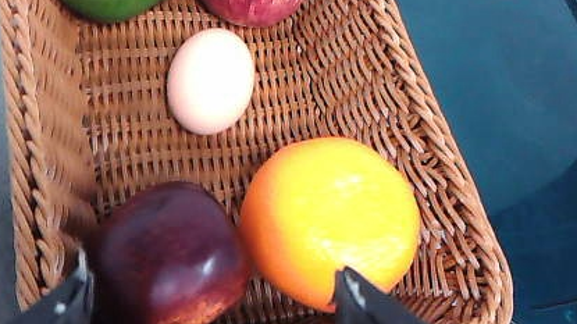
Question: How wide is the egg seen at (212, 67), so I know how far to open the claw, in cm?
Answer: Roughly 4 cm.

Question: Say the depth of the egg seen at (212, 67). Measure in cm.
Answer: Roughly 31 cm.

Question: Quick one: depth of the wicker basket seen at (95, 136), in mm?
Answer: Roughly 319 mm.

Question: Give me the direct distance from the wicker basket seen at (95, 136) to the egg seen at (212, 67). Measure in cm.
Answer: Roughly 7 cm.

